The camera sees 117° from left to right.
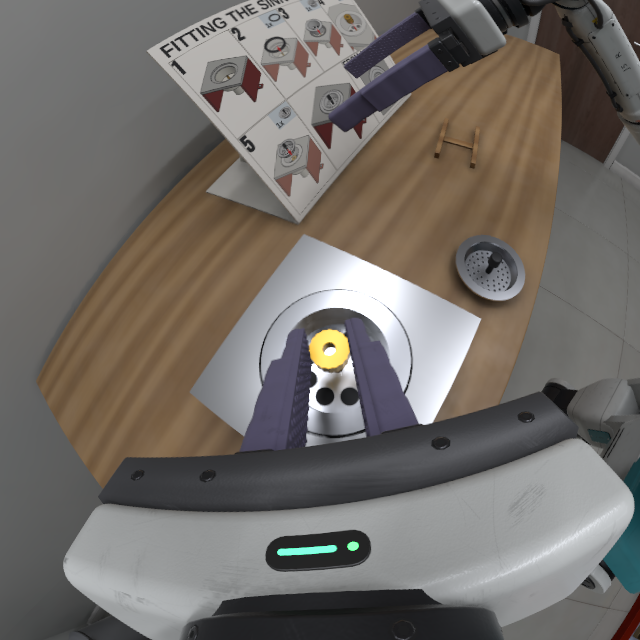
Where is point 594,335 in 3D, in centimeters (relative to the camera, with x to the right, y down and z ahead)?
(127.9, 7.2, 106.1)

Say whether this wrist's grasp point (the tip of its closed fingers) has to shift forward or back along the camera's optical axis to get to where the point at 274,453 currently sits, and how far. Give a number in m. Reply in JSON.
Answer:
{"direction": "back", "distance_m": 0.132}

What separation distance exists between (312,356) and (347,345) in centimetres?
2.4

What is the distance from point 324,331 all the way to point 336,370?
27mm

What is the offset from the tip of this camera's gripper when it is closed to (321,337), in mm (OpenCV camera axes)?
(-4, -2, -1)

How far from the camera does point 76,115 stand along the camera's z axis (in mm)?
281

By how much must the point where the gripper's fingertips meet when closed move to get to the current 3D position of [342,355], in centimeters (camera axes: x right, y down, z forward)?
(0.9, 0.9, -0.8)

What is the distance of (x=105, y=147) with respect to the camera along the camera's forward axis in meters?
0.353

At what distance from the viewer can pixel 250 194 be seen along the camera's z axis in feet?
1.461

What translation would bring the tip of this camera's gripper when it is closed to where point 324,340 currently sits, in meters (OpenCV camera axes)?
(-0.002, 0.000, -0.002)

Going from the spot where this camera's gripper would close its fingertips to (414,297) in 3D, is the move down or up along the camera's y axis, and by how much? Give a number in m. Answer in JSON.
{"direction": "up", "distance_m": 0.031}

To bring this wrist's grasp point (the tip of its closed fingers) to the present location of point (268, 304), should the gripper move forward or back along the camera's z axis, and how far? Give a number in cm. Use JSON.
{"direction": "forward", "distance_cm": 4.6}

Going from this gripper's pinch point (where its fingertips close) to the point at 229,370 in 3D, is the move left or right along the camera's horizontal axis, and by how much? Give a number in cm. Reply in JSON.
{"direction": "left", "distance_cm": 7.6}

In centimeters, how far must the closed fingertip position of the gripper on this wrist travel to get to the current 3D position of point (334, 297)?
5.0

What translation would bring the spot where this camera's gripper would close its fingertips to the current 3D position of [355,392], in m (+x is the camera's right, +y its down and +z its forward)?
(0.023, 0.044, 0.036)

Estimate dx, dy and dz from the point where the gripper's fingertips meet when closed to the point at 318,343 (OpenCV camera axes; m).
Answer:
(-0.006, 0.002, -0.002)

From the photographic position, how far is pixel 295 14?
12.19 inches

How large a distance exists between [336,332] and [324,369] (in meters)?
0.026

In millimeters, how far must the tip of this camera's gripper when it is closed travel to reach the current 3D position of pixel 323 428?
62

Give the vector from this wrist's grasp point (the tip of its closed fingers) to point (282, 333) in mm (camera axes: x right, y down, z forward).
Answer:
(-34, -3, 33)
